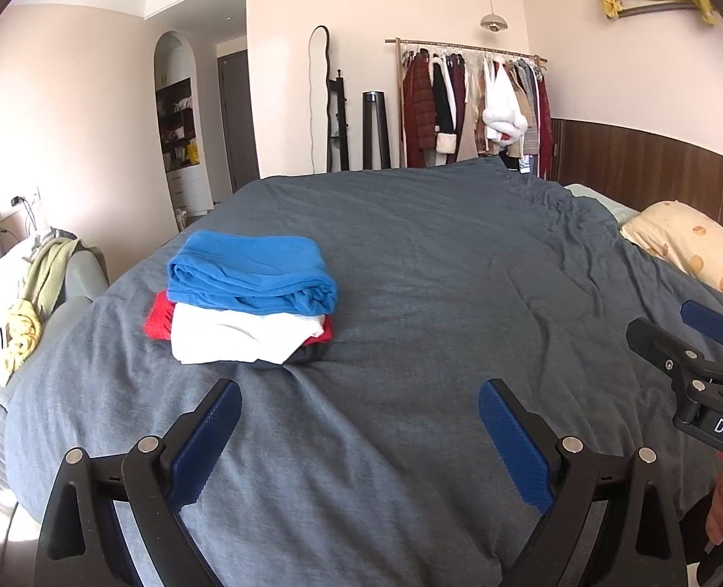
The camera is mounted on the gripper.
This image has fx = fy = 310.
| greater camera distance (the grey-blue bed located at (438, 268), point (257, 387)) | the grey-blue bed located at (438, 268) |
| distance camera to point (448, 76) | 143.4 cm |
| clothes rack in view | yes |
